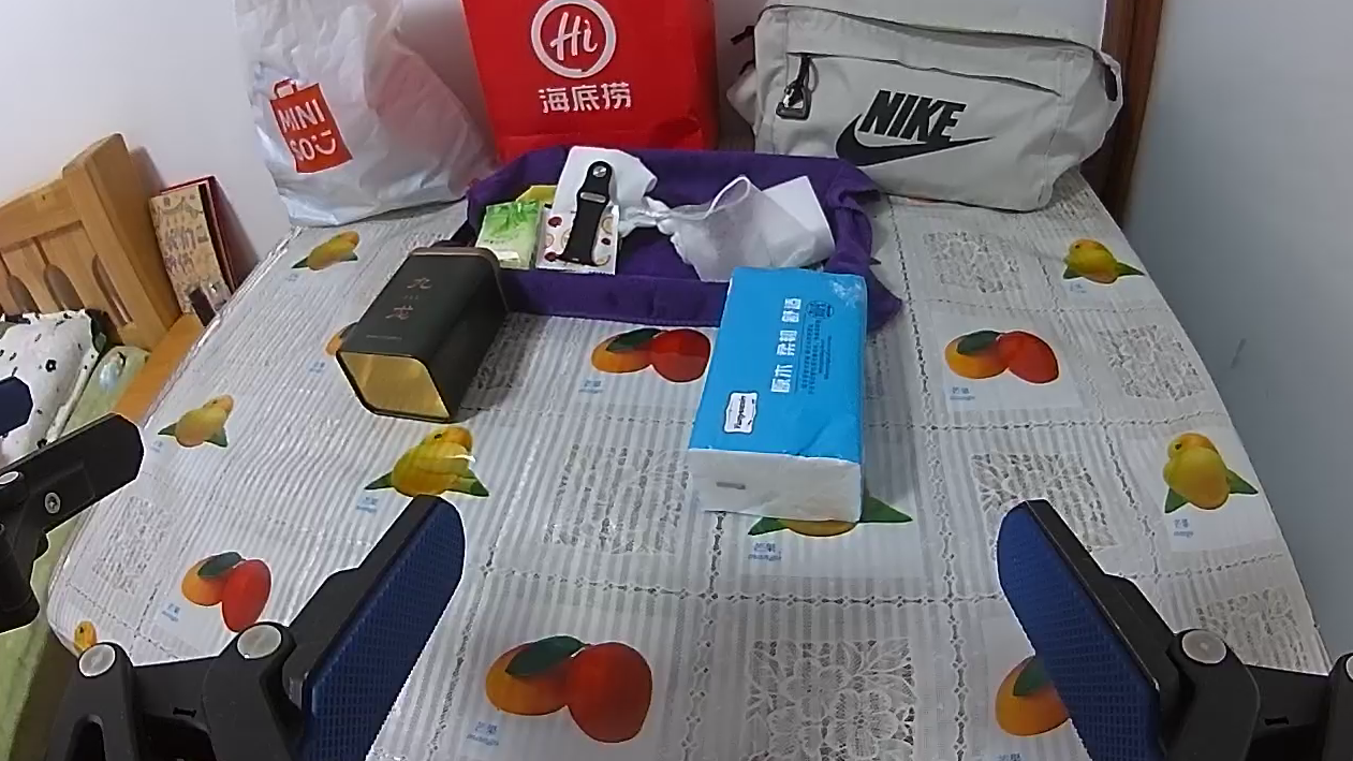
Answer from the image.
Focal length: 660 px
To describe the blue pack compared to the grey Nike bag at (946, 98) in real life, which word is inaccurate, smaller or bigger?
bigger
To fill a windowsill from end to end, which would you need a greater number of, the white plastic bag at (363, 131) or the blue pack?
the blue pack
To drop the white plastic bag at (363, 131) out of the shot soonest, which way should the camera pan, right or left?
right
